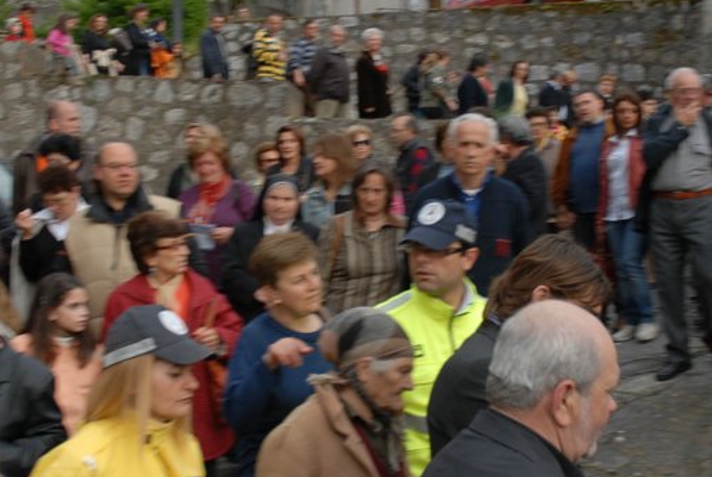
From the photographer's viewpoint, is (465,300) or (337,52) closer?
(465,300)

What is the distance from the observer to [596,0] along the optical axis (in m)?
19.6

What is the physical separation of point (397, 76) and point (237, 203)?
11131 millimetres

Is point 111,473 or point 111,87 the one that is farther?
point 111,87

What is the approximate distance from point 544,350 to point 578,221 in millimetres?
6950

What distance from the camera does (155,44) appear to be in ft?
55.9

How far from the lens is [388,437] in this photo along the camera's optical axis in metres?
3.84

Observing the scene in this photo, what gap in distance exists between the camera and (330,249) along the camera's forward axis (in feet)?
21.2

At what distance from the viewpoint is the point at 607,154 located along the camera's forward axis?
8.48 metres

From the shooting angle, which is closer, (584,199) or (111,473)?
(111,473)

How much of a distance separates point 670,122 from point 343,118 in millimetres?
7798

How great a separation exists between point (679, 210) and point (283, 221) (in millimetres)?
2480

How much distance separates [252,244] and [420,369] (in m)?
2.50

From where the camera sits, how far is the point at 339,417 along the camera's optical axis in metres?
3.68

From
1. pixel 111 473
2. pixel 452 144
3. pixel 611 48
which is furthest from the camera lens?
pixel 611 48

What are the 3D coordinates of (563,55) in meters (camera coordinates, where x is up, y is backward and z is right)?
(2.85, -18.46, 3.23)

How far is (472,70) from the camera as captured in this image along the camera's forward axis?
14.7 metres

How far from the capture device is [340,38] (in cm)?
1644

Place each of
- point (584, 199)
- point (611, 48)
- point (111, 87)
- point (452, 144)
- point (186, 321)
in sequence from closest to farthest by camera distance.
point (186, 321) → point (452, 144) → point (584, 199) → point (111, 87) → point (611, 48)

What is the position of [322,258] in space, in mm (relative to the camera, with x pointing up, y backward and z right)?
(-109, -6539, -185)

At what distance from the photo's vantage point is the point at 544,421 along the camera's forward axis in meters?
2.70

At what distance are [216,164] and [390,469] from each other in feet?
14.1

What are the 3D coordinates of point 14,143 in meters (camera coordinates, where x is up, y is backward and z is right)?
(1.17, -14.74, -4.22)
